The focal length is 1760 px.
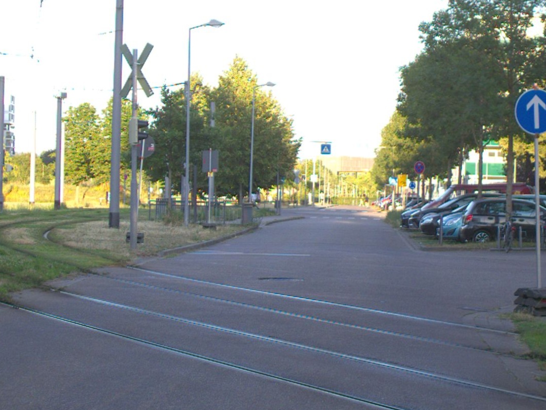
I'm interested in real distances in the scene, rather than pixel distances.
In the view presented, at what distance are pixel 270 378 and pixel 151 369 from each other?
1084mm

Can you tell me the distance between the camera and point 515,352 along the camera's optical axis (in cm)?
1729

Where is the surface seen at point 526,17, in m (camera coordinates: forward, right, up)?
(51.03, 7.30, 5.38)

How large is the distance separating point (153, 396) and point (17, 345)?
13.5ft

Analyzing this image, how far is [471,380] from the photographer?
14.7 m

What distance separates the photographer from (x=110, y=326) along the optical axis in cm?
1900

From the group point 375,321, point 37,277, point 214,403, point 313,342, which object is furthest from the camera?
point 37,277

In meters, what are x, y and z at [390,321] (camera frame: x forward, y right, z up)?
(20.83, 1.39, -1.37)

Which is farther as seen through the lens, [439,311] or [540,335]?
[439,311]

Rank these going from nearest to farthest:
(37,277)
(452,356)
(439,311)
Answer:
(452,356)
(439,311)
(37,277)

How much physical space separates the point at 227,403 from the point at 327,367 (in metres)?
2.82

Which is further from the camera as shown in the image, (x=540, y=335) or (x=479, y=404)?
(x=540, y=335)

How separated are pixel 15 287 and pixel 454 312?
598 cm

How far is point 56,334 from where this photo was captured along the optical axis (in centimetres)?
1787

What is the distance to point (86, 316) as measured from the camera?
67.1 feet

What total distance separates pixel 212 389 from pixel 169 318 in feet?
23.0

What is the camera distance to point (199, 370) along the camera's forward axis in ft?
48.8

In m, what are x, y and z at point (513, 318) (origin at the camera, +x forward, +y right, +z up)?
(22.38, 3.05, -1.43)

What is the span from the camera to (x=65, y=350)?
16.2 meters

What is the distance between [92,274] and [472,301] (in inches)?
265

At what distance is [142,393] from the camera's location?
12989 mm

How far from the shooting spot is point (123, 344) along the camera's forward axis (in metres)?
17.0

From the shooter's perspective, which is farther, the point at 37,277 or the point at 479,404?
the point at 37,277
